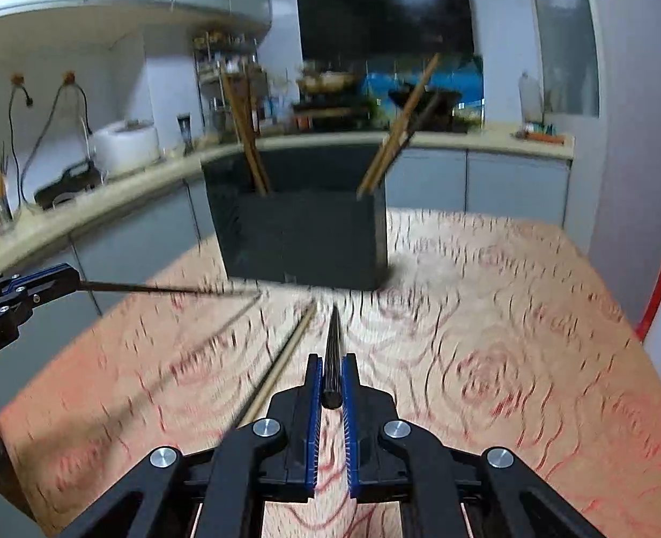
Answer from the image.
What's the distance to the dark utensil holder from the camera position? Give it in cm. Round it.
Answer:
37 centimeters
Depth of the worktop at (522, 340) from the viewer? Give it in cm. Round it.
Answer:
27 centimeters
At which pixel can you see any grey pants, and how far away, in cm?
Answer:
no grey pants visible
